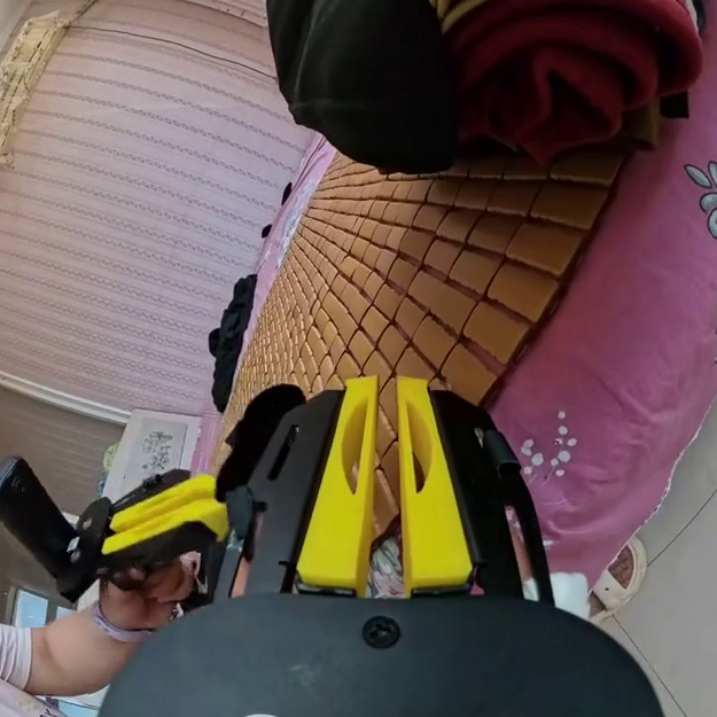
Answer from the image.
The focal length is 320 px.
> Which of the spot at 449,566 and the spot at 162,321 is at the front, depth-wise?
the spot at 449,566
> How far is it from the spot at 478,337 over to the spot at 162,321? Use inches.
96.4 inches
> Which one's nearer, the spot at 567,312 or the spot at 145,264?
the spot at 567,312
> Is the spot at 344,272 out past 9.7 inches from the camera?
yes
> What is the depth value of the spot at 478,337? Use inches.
6.9 inches
